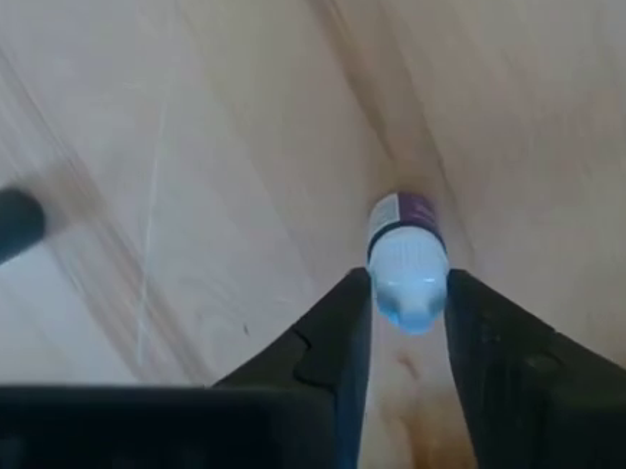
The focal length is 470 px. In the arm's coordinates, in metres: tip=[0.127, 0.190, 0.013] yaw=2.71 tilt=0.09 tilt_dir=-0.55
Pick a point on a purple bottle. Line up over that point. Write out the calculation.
Purple bottle: at (406, 252)
Where the gripper would land: (411, 291)
Offset right in the picture ≈ -0.002 m
Offset up in the picture ≈ 0.013 m
Picture right, in the arm's axes = (cos(yaw), sin(yaw)) = (cos(2.71), sin(2.71)) = (-0.908, 0.418)
Picture up, in the arm's axes = (-sin(yaw), cos(yaw)) = (-0.418, -0.908)
Move = offset right × picture right + offset up × picture up = -0.002 × (-0.908, 0.418) + 0.013 × (-0.418, -0.908) = (-0.004, -0.013) m
Target = tip + move = (0.127, 0.190) + (-0.004, -0.013) = (0.123, 0.177) m
Length of the move = √((-0.004)² + (-0.013)²) = 0.014 m
Lined up already (within 0.02 m)? 0.014 < 0.02, so yes
